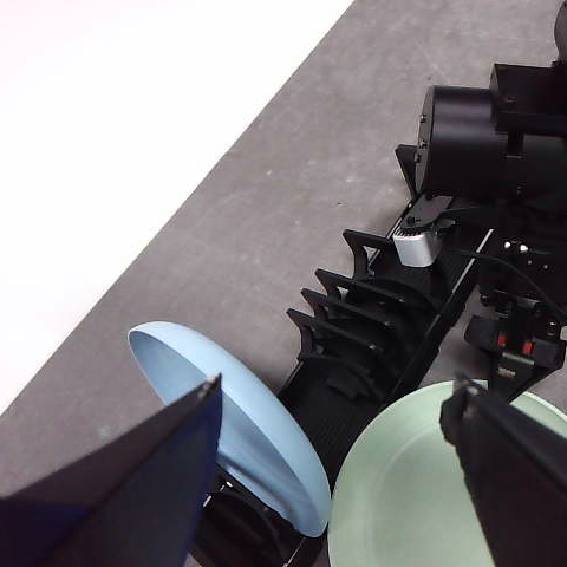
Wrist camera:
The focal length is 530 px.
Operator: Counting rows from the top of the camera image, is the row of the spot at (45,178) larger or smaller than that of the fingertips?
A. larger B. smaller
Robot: B
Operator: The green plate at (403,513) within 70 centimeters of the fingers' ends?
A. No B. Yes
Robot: B
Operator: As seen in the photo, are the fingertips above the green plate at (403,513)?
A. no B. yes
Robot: B
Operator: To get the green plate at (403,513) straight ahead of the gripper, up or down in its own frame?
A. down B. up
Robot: A
